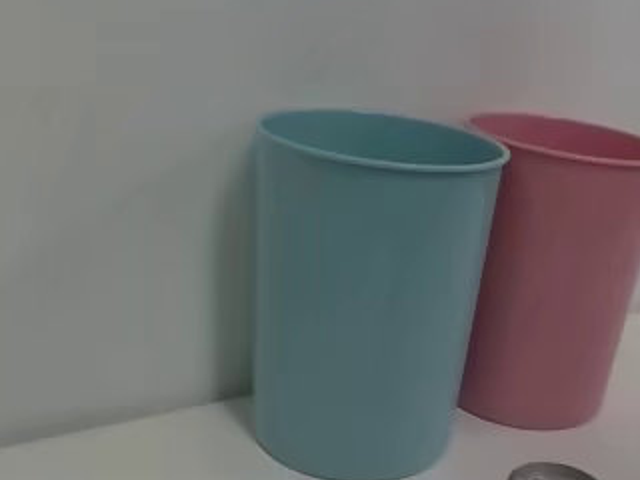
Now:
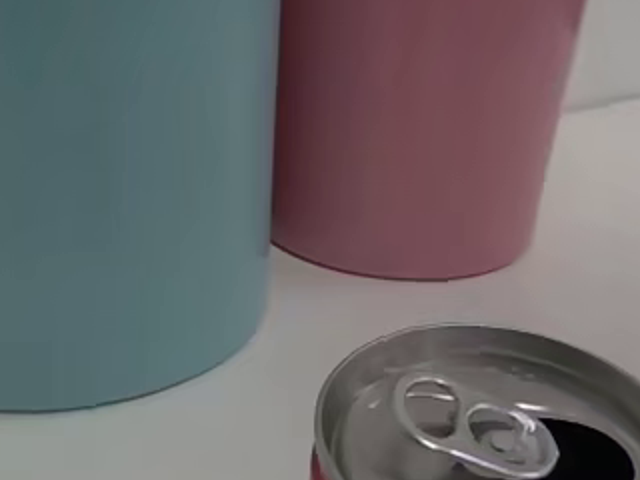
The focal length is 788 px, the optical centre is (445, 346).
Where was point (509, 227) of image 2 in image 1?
[587, 401]
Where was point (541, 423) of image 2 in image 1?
out of view
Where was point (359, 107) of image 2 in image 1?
[509, 337]
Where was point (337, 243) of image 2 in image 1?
[489, 404]
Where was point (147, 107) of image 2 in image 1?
[423, 353]
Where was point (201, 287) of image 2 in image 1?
[429, 428]
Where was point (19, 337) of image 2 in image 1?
[351, 446]
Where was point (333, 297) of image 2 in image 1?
[485, 434]
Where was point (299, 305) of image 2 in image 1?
[467, 437]
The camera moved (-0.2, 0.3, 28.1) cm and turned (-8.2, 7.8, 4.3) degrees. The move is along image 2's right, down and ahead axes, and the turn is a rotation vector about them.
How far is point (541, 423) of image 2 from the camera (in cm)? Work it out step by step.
Match in image 1: out of view, so can't triangulate
Depth: about 11.2 cm
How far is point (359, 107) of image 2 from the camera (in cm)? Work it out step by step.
Match in image 1: (509, 337)
Lens distortion: small
Corrected for the turn = (509, 337) rotated by (8.2, -7.8, -4.3) degrees = (396, 222)
Disparity in y = 222 - 107 = 115 px
Pixels from centre = 222 - 346 = -124 px
Depth = (focal length * move down - pixels from centre * move ahead) / disparity = (788 * 0.3 - (-124) * 28.1) / 115 = (236.4 - (-3484.4)) / 115 = 3720.8 / 115 = 32.4 cm
